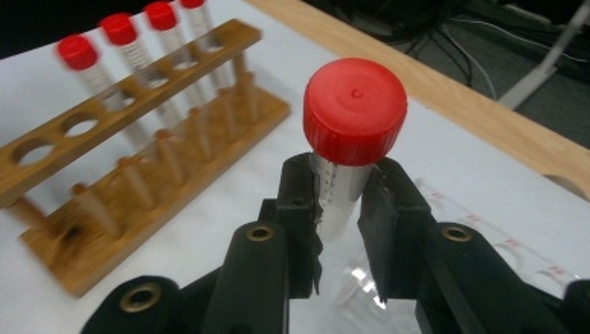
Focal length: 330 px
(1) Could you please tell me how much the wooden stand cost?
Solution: I'm afraid the photo can't tell us what the wooden stand cost.
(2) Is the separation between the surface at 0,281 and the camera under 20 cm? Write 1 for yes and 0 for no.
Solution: 0
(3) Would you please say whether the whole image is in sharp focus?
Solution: No, parts of the image look soft and blurry, including the background.
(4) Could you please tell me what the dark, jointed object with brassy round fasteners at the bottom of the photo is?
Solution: It is a gripper with two dark jaws.
